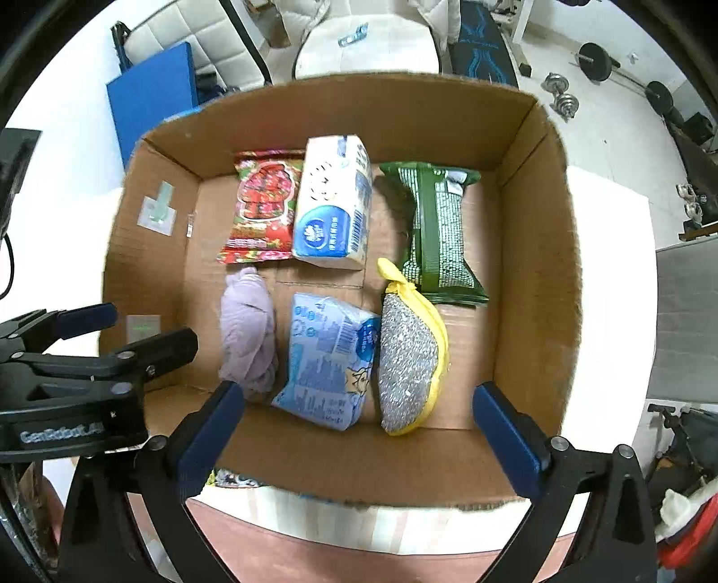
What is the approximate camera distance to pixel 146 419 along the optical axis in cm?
15.8

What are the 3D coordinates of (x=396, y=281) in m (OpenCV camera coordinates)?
(0.024, -0.014, 0.169)

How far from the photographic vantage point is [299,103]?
15.3cm

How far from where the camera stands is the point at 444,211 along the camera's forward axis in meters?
0.170

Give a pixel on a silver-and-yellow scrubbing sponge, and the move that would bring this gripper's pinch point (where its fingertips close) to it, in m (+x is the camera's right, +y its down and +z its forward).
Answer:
[411, 345], offset (0.034, -0.010, 0.048)

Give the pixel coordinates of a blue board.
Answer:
[153, 94]

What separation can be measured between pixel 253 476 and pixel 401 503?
83mm

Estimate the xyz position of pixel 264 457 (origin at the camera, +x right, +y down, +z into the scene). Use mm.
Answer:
(-59, 97, 149)

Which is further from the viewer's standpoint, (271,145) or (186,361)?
(271,145)

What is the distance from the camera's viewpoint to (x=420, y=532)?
228 millimetres

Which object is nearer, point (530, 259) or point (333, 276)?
point (530, 259)

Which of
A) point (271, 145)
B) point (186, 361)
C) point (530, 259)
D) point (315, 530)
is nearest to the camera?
point (186, 361)

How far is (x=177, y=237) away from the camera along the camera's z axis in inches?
9.48

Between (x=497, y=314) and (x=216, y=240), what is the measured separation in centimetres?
27.6

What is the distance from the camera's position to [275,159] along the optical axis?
213mm

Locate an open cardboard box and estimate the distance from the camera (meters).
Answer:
(530, 251), 0.160 meters

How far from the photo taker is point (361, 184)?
0.179 metres

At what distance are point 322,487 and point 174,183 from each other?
29.7 centimetres

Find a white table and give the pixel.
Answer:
[610,269]

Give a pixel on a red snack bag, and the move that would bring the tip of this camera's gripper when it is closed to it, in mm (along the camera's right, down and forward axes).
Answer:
(263, 206), offset (-78, -117, 78)

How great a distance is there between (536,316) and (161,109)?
2.945ft

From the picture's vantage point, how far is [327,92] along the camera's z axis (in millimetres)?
143

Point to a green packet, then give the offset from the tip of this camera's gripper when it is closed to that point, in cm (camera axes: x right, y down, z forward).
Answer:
(438, 233), offset (5.2, -8.3, 4.3)
